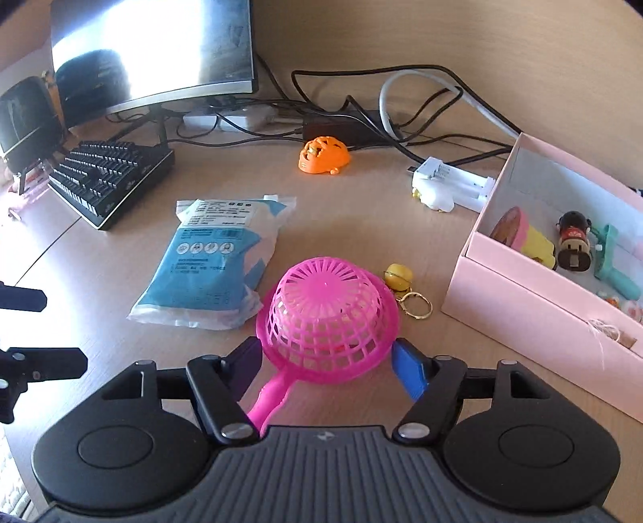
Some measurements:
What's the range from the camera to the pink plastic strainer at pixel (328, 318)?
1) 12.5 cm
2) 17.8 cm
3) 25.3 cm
1) 12.5 cm

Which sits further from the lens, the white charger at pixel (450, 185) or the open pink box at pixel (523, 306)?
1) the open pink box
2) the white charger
2) the white charger

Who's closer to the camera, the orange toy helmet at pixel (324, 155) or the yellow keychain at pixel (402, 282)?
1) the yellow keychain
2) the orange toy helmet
1) the yellow keychain

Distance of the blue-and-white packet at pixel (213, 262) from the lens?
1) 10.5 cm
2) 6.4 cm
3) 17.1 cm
3) 17.1 cm

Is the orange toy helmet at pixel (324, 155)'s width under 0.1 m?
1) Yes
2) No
1) Yes

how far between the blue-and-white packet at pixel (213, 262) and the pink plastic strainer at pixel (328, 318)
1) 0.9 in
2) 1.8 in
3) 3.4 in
3) 3.4 in

